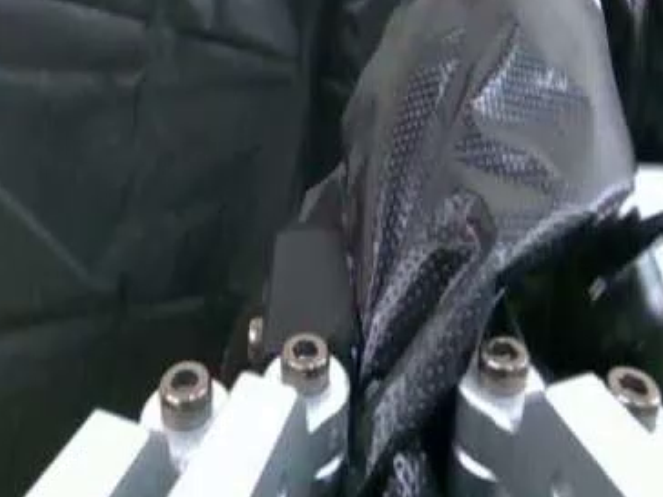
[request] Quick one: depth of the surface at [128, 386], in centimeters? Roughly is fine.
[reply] Depth: 34 centimeters.
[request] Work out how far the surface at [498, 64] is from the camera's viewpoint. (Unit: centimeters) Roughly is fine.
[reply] Looks like 10 centimeters.
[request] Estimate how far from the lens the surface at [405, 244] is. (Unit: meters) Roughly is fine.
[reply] Depth: 0.10 meters.
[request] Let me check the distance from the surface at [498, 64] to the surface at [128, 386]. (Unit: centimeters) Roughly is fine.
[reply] Straight line: 30 centimeters.
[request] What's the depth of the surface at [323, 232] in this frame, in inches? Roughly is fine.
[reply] It's about 5 inches away.
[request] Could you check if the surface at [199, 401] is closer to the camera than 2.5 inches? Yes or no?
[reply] No.
